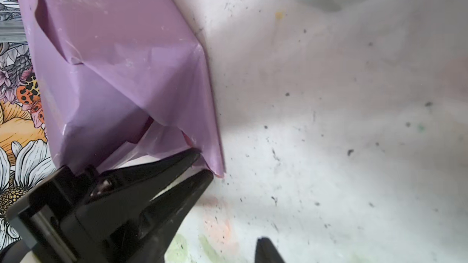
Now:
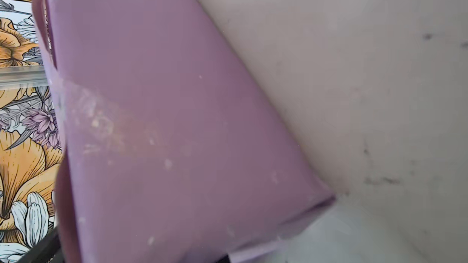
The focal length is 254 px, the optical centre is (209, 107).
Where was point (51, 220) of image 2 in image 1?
[12, 168]
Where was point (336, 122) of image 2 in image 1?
[185, 6]
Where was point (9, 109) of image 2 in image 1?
out of view
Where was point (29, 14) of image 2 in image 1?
out of view
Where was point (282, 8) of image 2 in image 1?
out of view
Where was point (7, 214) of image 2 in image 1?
out of view
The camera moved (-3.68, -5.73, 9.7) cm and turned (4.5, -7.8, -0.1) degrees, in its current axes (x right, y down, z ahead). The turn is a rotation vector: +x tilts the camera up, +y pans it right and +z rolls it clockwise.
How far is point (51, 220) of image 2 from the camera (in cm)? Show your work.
Same point in image 1: (12, 168)
Lens distortion: small, but non-square pixels can throw off triangulation
Depth by eye ≈ 64.2 cm
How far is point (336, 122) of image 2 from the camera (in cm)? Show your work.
Same point in image 1: (185, 6)
Lens distortion: small, but non-square pixels can throw off triangulation
Depth by eye ≈ 8.8 cm
